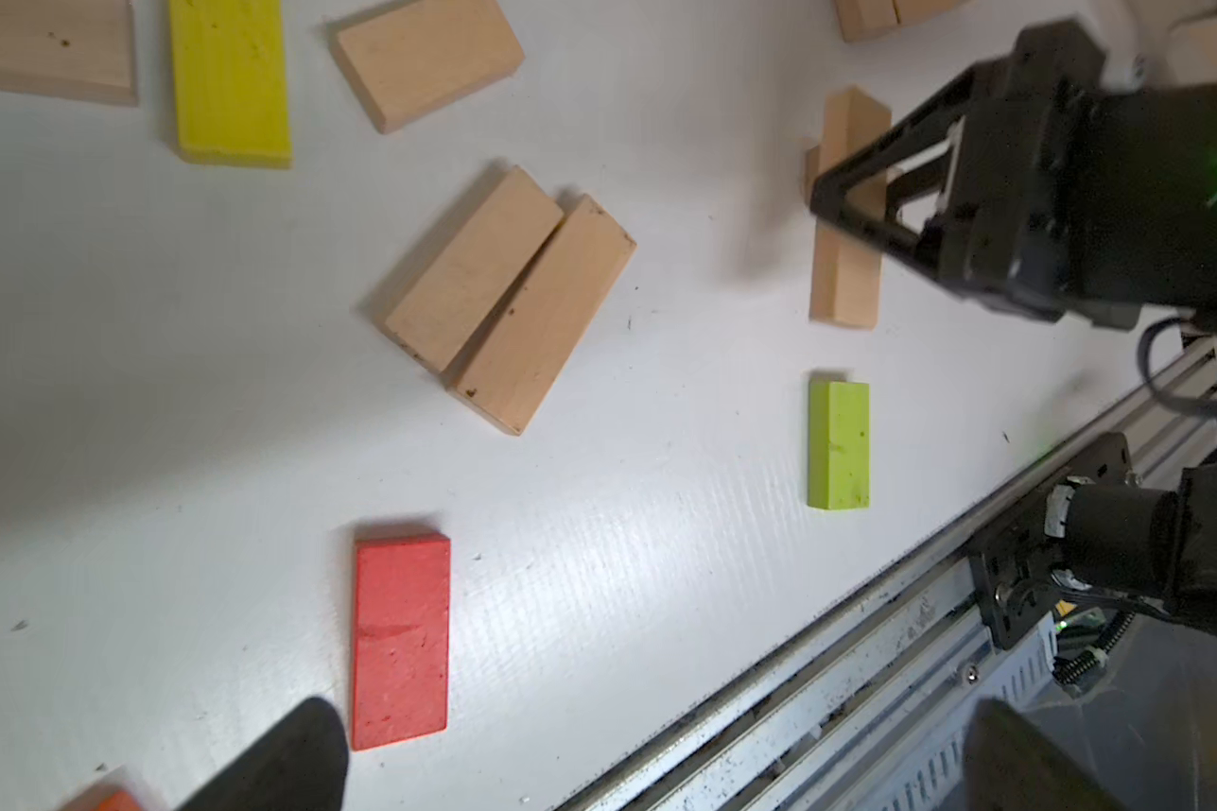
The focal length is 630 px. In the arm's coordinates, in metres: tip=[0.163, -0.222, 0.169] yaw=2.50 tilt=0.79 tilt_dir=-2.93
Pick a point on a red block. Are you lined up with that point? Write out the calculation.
Red block: pixel (404, 567)
Where the gripper would land if lowered vertically: (427, 571)
Offset right in the picture ~ -0.006 m
Offset up in the picture ~ 0.002 m
Picture right, in the arm's axes = (cos(yaw), sin(yaw)) = (cos(2.50), sin(2.50)) = (-0.801, 0.598)
Picture up, in the arm's axes = (-sin(yaw), cos(yaw)) = (-0.598, -0.801)
Move = offset right * picture right + offset up * picture up = -0.006 * (-0.801, 0.598) + 0.002 * (-0.598, -0.801) = (0.004, -0.005) m
Goal = tip + move = (0.163, -0.222) + (0.004, -0.005) = (0.167, -0.227) m
Length of the move = sqrt(0.004**2 + (-0.005)**2) = 0.006 m
Lined up (within 0.02 m)? 0.006 < 0.02, so yes
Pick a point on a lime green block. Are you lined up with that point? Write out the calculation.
Lime green block: pixel (839, 402)
Where the gripper would land if lowered vertically: (427, 571)
Offset right in the picture ~ 0.193 m
Offset up in the picture ~ 0.057 m
Picture right, in the arm's axes = (cos(yaw), sin(yaw)) = (cos(2.50), sin(2.50)) = (-0.801, 0.598)
Picture up, in the arm's axes = (-sin(yaw), cos(yaw)) = (-0.598, -0.801)
Move = offset right * picture right + offset up * picture up = 0.193 * (-0.801, 0.598) + 0.057 * (-0.598, -0.801) = (-0.189, 0.070) m
Goal = tip + move = (0.163, -0.222) + (-0.189, 0.070) = (-0.026, -0.152) m
Length of the move = sqrt((-0.189)**2 + 0.070**2) = 0.202 m
Lined up (within 0.02 m)? 0.202 >= 0.02, so no
